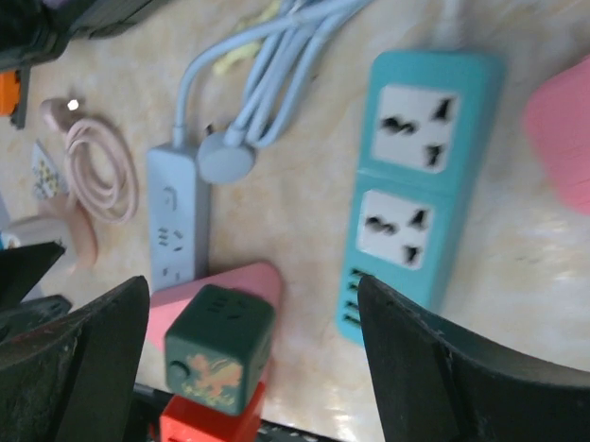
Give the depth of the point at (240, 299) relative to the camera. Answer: Roughly 27.5 centimetres from the viewpoint.
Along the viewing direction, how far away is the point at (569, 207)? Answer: 18.4 centimetres, roughly.
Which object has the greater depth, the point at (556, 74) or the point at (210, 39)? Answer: The point at (210, 39).
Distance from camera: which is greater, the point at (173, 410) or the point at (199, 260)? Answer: Probably the point at (199, 260).
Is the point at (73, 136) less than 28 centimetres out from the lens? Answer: no
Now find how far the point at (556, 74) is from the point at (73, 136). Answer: Straight line: 41.0 centimetres.
